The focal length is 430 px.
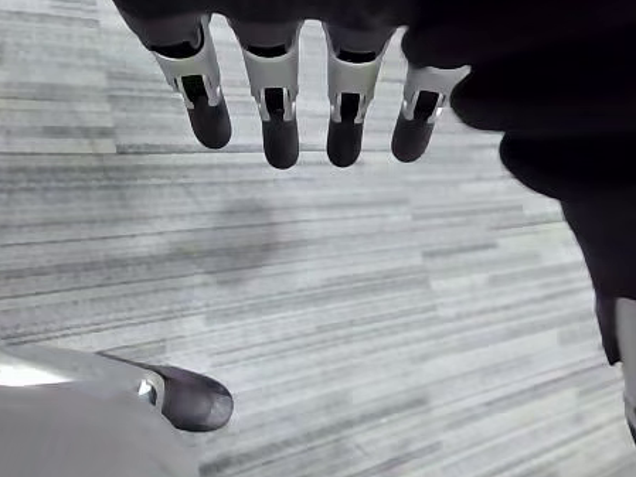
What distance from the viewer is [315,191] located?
0.643m

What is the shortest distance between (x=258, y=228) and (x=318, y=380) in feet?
0.722

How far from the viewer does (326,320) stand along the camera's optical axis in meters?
0.604

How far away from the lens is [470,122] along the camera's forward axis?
0.230 feet

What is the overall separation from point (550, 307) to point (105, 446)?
726mm

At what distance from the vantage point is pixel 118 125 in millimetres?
581

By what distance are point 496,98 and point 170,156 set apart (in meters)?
0.582

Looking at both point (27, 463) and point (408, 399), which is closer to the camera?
point (27, 463)

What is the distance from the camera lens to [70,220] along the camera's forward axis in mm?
541

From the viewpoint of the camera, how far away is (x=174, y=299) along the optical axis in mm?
554

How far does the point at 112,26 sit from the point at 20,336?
1.343ft

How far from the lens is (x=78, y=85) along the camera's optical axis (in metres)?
0.577

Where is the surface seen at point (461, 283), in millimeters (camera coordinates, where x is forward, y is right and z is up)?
(682, 233, -74)

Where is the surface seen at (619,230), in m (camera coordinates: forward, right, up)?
(0.059, 0.044, 0.001)

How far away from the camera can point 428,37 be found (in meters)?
0.060

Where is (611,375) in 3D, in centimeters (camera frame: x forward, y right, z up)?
(72.9, 52.6, -24.7)

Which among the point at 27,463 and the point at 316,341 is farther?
the point at 316,341

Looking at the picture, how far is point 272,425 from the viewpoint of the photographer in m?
0.554

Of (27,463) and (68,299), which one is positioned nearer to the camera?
(27,463)

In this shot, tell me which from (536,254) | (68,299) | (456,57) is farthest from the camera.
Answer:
(536,254)

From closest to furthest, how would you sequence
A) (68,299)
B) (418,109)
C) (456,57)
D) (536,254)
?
(456,57), (418,109), (68,299), (536,254)

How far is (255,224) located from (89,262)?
0.198m

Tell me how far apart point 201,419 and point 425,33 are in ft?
1.746
